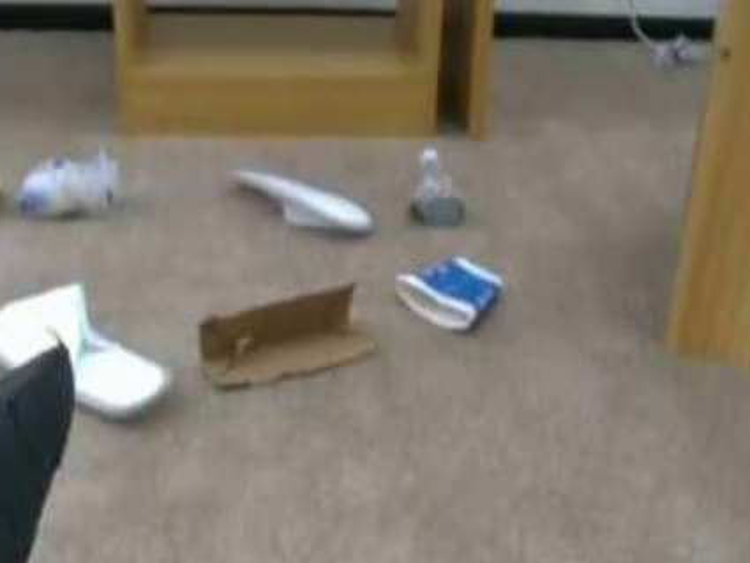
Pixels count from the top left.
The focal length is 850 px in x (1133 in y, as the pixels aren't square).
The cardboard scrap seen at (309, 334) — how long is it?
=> 0.197 m
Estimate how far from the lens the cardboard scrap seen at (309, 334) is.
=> 1.045 m
